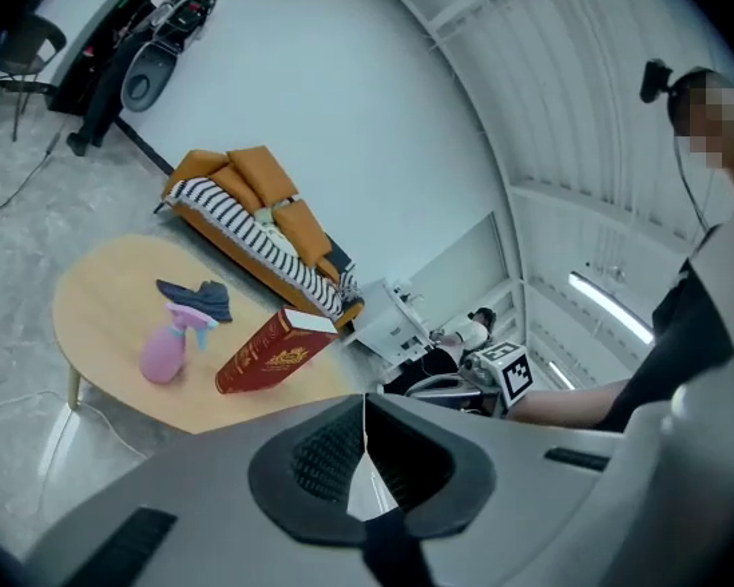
Of point (468, 194) and point (209, 211), the one in front from the camera's view is point (209, 211).
From the lens, point (292, 289) is about 5 feet away.
Between point (329, 126) and point (532, 242), the greater distance from the camera belongs to point (532, 242).
The estimated depth of point (395, 213) from the camera is 7 feet.
Point (248, 149) has a depth from the camera of 4 feet.
The distance of point (468, 194) from point (532, 242) is about 4 feet.
